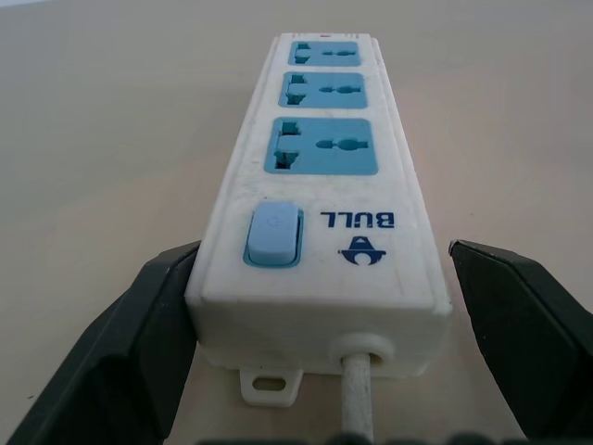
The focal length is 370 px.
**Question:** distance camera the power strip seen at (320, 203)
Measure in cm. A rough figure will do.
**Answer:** ~9 centimetres

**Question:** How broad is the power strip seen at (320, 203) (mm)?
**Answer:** ~57 millimetres

